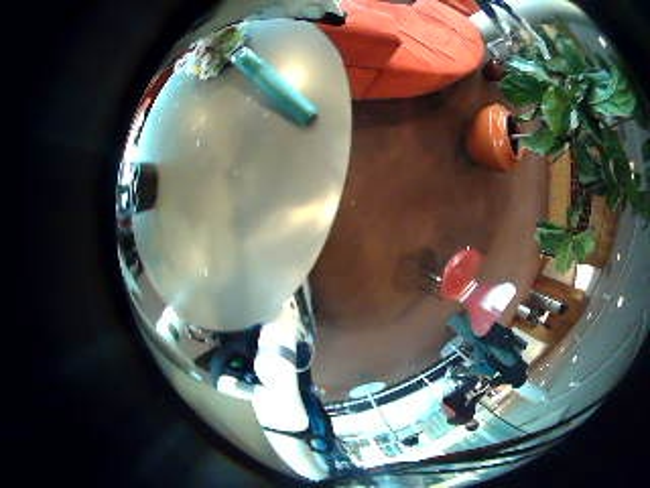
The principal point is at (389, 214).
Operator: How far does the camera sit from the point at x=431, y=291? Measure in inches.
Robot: 62.9
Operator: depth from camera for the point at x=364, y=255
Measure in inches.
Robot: 46.7
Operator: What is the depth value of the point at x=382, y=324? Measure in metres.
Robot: 1.395
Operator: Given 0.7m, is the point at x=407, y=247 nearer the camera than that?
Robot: no
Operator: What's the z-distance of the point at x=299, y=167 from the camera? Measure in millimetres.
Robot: 248
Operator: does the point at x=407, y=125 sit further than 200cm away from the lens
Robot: no
